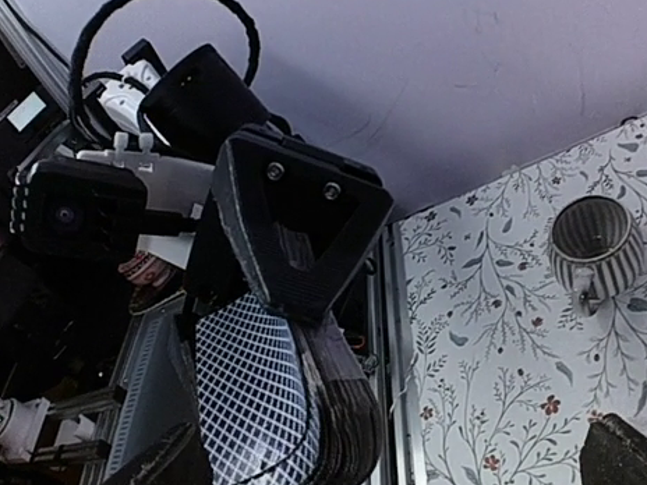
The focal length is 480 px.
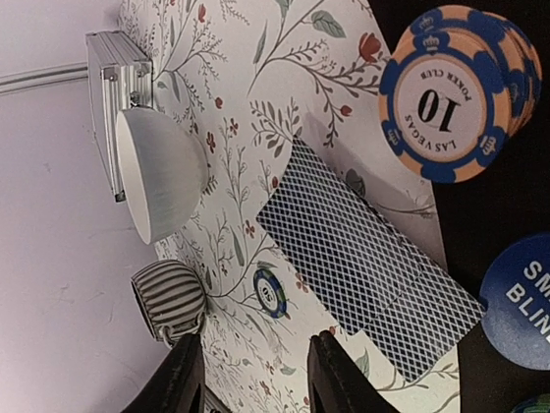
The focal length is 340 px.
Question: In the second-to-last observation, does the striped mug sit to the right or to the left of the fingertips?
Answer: right

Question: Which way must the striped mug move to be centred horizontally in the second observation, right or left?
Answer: right

